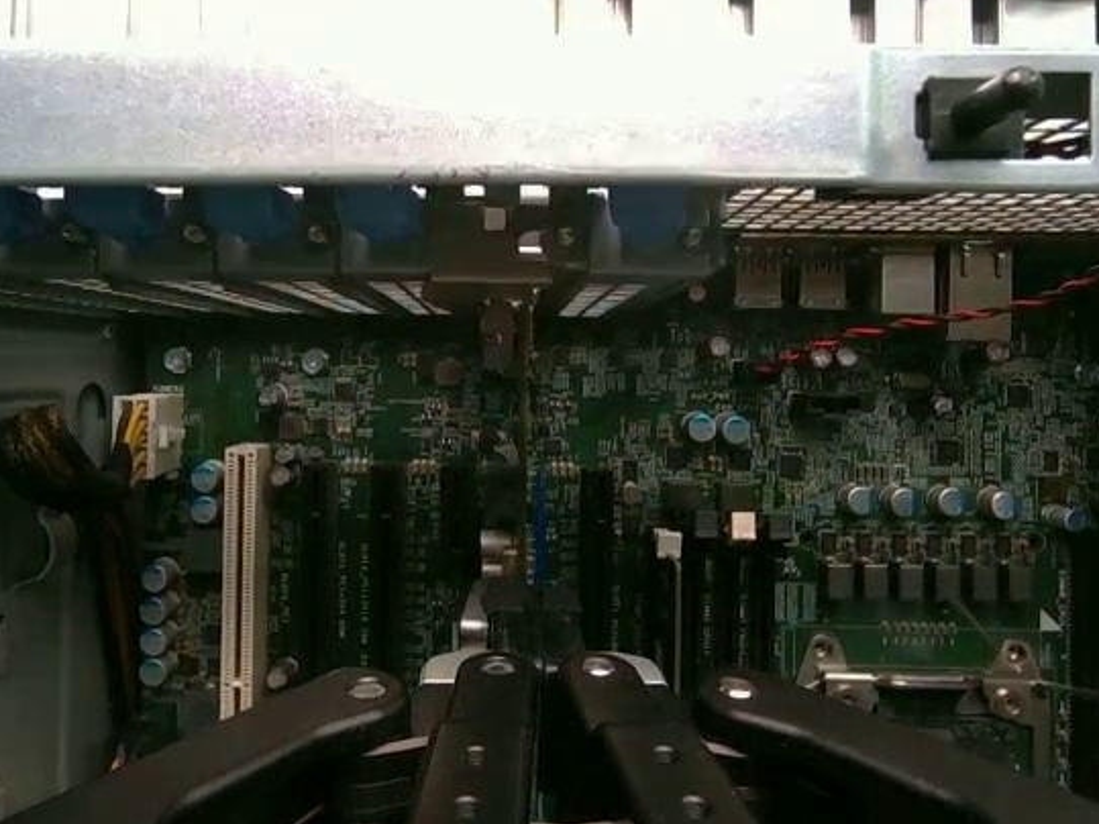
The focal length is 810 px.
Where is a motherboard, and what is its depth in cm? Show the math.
Pixel: (851, 519)
Edge pixels: (149, 495), (1071, 548)
Apparent size = sqrt((1071 - 149)^2 + (548 - 495)^2) = 924 px
Real size ≈ 27.4 cm
Distance = focal length * real size / apparent size = 810 * 27.4 / 924 = 24.0 cm
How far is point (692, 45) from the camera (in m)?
0.090
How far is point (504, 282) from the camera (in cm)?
13.1
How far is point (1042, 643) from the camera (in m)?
0.232
